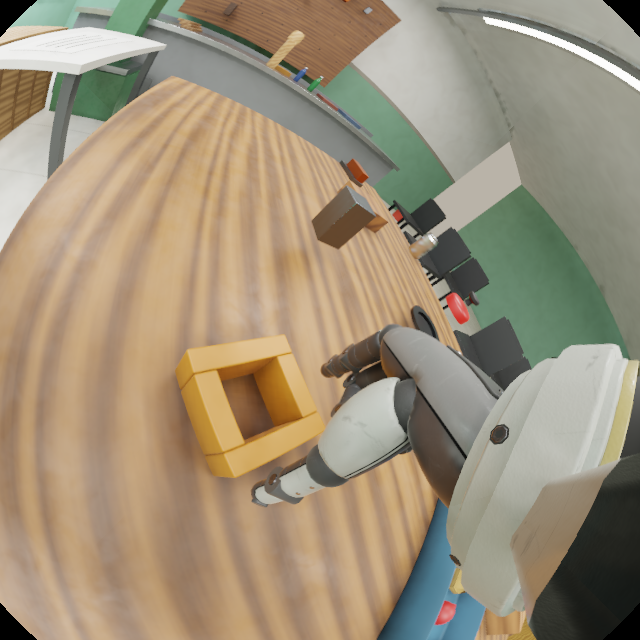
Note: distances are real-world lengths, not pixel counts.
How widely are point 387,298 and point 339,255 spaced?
154 millimetres

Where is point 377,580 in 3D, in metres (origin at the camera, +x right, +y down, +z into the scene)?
(0.072, 0.325, 0.197)

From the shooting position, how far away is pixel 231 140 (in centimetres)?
49.0

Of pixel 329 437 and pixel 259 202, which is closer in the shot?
pixel 329 437

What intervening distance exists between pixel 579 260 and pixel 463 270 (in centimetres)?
486.3

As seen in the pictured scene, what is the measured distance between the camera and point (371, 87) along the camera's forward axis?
112.63 inches

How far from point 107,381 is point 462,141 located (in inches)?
244.48

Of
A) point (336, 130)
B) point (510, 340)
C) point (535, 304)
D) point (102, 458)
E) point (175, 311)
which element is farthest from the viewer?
point (535, 304)

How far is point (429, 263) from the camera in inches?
98.60

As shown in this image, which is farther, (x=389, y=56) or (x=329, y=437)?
(x=389, y=56)

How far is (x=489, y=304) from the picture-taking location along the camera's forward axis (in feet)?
19.818

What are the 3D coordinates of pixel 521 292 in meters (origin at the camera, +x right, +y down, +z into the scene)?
(5.360, -0.732, 5.359)

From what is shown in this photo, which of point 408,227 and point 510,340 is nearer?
point 510,340

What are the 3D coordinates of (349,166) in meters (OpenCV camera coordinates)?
(0.132, -0.686, 1.006)

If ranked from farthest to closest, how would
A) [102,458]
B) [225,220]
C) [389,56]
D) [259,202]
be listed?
[389,56] > [259,202] > [225,220] > [102,458]

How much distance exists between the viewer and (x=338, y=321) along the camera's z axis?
15.97 inches

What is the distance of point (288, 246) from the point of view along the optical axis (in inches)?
16.43

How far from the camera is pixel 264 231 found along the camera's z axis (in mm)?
394

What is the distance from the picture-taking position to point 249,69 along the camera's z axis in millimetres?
1383

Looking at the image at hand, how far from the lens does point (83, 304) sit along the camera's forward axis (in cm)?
16.2

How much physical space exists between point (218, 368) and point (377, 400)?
14.6 centimetres

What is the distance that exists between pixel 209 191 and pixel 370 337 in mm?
369

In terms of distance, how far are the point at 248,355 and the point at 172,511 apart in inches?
5.86
